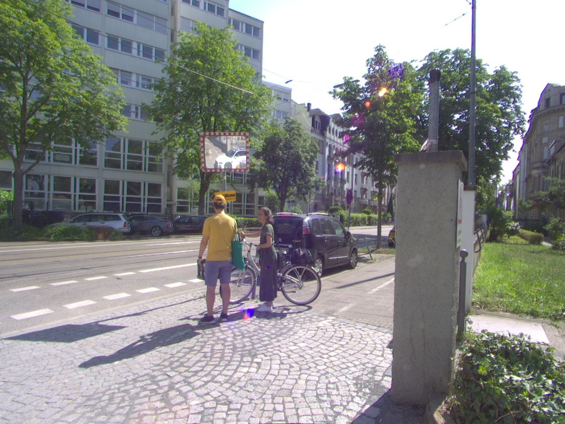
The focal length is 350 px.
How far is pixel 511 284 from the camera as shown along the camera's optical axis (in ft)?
22.5

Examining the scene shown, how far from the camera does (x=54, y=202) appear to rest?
29242 mm

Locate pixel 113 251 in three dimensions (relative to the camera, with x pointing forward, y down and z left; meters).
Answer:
(13.45, 1.46, 6.47)

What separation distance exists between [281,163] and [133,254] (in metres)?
27.6

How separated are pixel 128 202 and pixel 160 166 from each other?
4432 millimetres

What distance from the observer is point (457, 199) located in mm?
2589

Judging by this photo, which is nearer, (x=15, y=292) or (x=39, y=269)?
(x=15, y=292)

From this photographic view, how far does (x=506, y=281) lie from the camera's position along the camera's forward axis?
7.30 metres

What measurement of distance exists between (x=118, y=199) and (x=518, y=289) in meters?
32.0

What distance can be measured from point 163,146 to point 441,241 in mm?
34110

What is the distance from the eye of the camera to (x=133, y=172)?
106 feet

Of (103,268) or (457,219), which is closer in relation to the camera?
(457,219)

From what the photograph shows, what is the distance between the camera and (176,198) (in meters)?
38.1

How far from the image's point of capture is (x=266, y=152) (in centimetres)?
4075

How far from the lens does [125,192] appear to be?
3202 centimetres

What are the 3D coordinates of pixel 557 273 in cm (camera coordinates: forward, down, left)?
(831, 145, -677)

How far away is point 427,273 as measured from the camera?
389 inches

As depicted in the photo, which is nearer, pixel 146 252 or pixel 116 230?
pixel 146 252

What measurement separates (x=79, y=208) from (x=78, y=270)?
955 inches

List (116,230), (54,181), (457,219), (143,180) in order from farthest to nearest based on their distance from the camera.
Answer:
(143,180) > (54,181) > (116,230) > (457,219)

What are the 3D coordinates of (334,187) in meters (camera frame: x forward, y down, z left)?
(66.44, -4.52, -10.06)

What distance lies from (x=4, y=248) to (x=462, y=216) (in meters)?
16.9

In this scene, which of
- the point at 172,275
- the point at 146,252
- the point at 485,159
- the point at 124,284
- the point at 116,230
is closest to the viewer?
the point at 124,284
